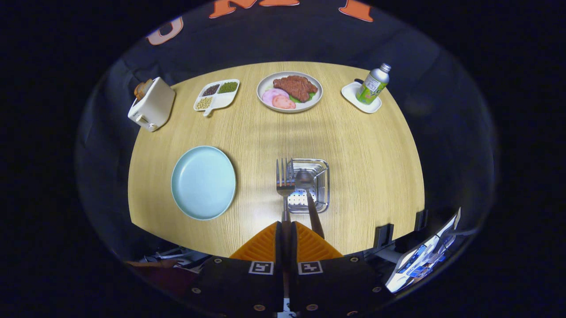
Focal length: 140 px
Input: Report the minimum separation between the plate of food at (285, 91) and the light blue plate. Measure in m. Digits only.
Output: 0.19
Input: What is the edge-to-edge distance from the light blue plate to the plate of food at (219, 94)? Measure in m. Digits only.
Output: 0.11
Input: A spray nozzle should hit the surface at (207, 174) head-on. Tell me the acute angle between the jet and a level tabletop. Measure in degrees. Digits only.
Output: 87
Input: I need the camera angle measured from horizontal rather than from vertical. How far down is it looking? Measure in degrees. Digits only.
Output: 73
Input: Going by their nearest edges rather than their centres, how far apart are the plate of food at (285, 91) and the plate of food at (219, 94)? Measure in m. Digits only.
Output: 0.07
